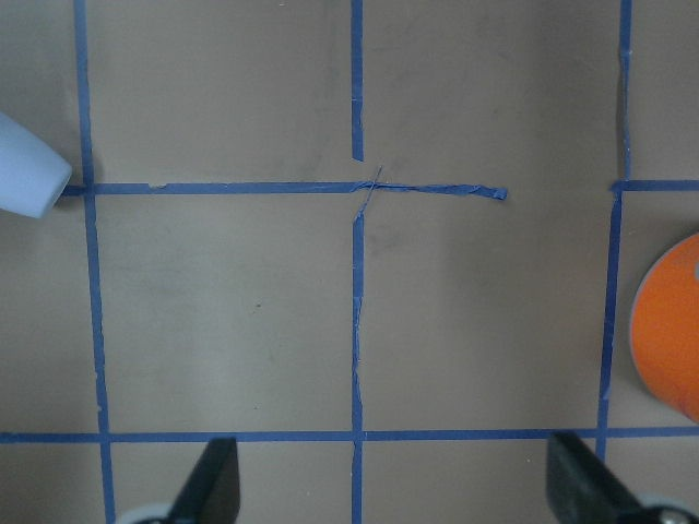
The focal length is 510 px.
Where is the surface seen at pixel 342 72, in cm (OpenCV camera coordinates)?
(-0.7, -17.0, 45.0)

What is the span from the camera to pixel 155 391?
1.597 ft

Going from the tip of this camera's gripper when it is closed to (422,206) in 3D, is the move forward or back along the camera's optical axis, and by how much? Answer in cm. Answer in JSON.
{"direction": "forward", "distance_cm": 30.5}

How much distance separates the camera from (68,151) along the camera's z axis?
1.501 feet

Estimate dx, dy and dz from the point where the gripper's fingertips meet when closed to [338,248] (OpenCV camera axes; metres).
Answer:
(-0.024, -0.072, 0.310)

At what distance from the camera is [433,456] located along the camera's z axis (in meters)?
0.50

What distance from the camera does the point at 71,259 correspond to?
47.0 centimetres

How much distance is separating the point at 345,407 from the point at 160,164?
28.6 centimetres

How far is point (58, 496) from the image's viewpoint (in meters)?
0.50

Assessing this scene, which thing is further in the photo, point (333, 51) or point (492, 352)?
point (492, 352)

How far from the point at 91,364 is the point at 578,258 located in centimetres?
47.1

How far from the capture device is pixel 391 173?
1.514 ft

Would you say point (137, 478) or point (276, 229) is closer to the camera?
point (276, 229)

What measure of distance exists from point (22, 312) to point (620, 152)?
57.5 centimetres

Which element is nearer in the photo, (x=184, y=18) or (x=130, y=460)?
(x=184, y=18)

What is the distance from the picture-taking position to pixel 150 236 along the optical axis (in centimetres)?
46.8

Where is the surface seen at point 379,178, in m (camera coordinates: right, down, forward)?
(0.026, -0.078, 0.462)

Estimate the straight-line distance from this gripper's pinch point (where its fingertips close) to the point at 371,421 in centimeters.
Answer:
34.5

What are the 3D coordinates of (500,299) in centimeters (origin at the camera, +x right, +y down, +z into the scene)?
(14.1, 3.4, 47.7)

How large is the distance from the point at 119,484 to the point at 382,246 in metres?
0.35

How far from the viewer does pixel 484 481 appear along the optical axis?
501mm

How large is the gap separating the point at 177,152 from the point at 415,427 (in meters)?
0.34

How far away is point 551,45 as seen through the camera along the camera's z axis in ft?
1.47

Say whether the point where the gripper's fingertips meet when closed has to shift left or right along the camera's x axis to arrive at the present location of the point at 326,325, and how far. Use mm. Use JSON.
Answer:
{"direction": "left", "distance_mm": 36}

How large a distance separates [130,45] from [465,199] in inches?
12.94
